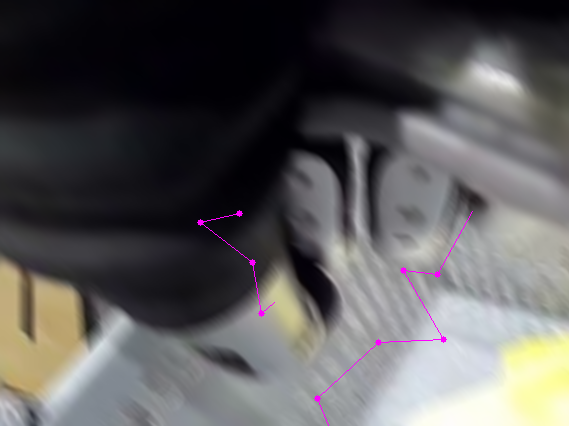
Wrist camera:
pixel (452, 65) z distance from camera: 6.1 cm
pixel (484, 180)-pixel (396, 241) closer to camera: Pixel (484, 180)
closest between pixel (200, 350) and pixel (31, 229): Pixel (31, 229)
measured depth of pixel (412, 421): 26.3 cm
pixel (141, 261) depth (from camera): 6.8 cm
